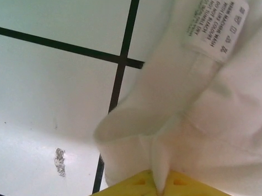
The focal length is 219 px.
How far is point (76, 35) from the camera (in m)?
0.11
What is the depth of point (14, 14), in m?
0.12
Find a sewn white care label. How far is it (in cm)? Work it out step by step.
Pixel: (216, 22)
Edges: (195, 11), (239, 33)
Apparent span = √((239 - 195)² + (33 - 11)²) = 49 px
Actual span ≈ 2.2 cm
Distance from the camera = focal length · actual span / apparent span = 219 · 2.2 / 49 = 9.8 cm
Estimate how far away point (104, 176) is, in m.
0.12
